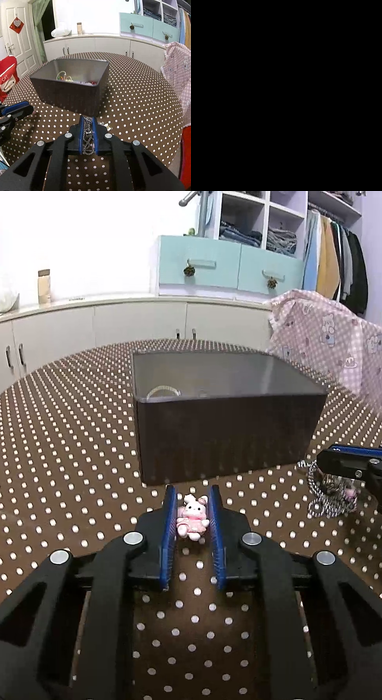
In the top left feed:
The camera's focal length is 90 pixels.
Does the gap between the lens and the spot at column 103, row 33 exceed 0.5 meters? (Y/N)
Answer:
Y.
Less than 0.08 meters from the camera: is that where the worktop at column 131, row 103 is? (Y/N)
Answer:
N.
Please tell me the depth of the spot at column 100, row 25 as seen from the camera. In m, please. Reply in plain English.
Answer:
From where the picture was taken, the spot at column 100, row 25 is about 1.041 meters away.
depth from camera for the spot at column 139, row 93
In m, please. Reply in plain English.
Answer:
From the look of it, the spot at column 139, row 93 is 0.198 meters from the camera.
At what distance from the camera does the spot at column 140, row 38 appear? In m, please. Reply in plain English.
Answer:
The distance between the lens and the spot at column 140, row 38 is 0.745 meters.
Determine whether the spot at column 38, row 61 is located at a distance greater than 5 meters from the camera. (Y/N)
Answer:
N.
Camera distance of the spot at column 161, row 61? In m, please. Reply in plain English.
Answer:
The z-distance from the camera to the spot at column 161, row 61 is 0.727 meters.
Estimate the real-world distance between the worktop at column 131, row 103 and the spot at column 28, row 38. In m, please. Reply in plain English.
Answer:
The worktop at column 131, row 103 and the spot at column 28, row 38 sit about 2.293 meters from each other.
